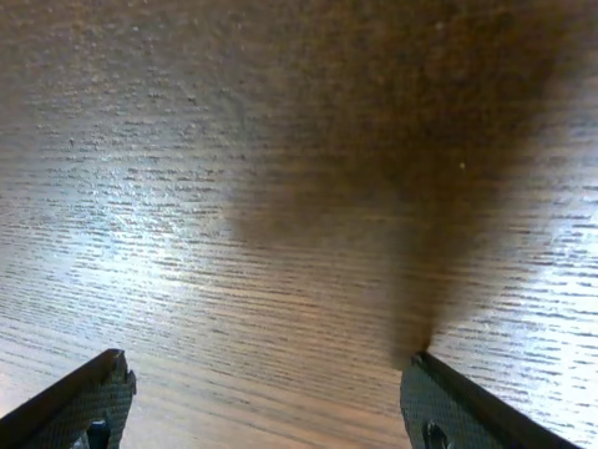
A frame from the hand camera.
Question: From where this photo was taken, how far away is point [581, 422]?
A) 271 mm
B) 95 mm
C) 160 mm
D) 56 mm
Answer: B) 95 mm

Question: Estimate the distance between the camera and point [273, 75].
A) 22 mm
B) 72 mm
C) 128 mm
D) 40 mm
Answer: B) 72 mm

Question: What's the camera depth reading for point [147, 66]?
A) 49 mm
B) 78 mm
C) 30 mm
D) 124 mm
Answer: B) 78 mm

Question: Is it more than 170 mm from the camera to point [336, 413]?
A) Yes
B) No
Answer: B) No

Question: How far is point [409, 316] from me, looking through this camera?
A) 93 mm
B) 35 mm
C) 57 mm
Answer: A) 93 mm

Question: How far away does point [552, 342] sit from the point where this was shot?
A) 30 mm
B) 86 mm
C) 51 mm
Answer: B) 86 mm

Question: What's the spatial distance between point [409, 316] and point [336, 413]?
A) 209 mm
B) 101 mm
C) 49 mm
D) 23 mm
Answer: C) 49 mm

Question: Camera distance of point [267, 261]?
A) 425 mm
B) 46 mm
C) 97 mm
D) 203 mm
Answer: C) 97 mm

